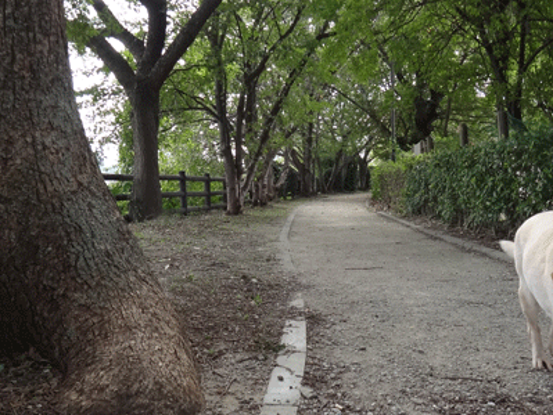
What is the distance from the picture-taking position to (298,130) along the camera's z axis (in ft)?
108

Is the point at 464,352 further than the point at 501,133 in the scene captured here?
No

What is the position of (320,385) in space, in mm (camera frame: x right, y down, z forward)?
(272, 1100, 3317)

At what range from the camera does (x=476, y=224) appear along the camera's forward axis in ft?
33.1

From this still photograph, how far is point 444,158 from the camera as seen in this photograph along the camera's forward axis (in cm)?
1198

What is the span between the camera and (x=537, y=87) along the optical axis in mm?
10499

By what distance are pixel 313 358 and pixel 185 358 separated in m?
1.17

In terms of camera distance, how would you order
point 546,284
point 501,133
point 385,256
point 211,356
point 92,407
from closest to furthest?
point 92,407 < point 546,284 < point 211,356 < point 385,256 < point 501,133

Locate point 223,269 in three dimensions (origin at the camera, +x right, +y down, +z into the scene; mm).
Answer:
(-700, 813, 7016)

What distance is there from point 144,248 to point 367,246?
400 cm

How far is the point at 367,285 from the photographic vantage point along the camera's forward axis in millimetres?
6330

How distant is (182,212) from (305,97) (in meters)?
7.87

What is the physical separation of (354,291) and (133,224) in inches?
310

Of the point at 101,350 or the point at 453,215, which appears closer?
the point at 101,350

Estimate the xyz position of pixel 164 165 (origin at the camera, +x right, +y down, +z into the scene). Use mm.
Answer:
(-7233, -2721, 33955)

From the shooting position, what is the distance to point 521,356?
386 centimetres

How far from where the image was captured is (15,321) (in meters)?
2.89

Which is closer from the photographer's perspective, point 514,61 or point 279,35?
point 514,61

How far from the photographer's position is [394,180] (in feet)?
61.7

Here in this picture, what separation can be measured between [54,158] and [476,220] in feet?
27.6

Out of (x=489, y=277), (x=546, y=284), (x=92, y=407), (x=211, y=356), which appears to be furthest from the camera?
(x=489, y=277)

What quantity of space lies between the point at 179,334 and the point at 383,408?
4.02ft

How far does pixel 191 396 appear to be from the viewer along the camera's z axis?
9.13 feet
